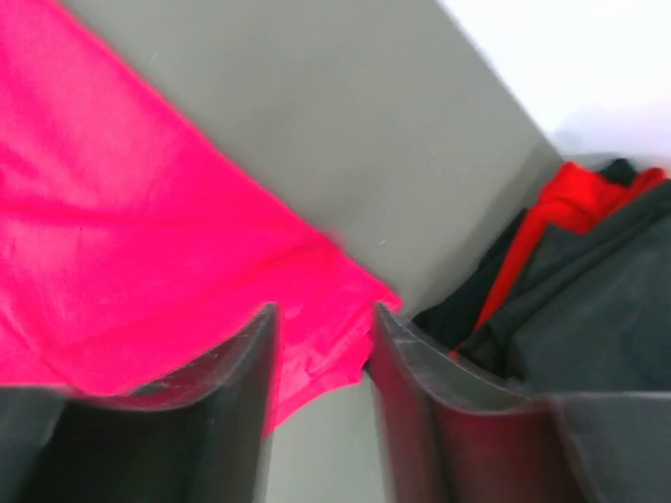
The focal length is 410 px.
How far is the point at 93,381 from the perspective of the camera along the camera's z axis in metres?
0.230

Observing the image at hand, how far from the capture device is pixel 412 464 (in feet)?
0.242

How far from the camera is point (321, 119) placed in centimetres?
26.0

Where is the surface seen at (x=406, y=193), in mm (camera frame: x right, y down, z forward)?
(48, -42, 279)

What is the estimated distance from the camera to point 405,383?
8.1 centimetres

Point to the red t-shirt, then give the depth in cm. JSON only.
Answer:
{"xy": [157, 240], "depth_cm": 23.4}

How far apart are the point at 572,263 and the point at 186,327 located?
22.5 cm

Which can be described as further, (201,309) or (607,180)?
(607,180)

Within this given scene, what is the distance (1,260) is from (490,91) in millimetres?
319

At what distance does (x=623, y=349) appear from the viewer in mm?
221

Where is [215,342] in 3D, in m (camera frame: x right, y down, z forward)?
(-0.072, 0.052, 0.246)

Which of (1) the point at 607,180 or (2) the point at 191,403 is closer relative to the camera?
(2) the point at 191,403

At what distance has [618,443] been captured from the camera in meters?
0.031

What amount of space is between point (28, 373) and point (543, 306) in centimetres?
28.0

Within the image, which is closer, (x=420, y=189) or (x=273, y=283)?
(x=273, y=283)

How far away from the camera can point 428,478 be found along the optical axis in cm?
6.4

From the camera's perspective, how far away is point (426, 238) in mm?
284
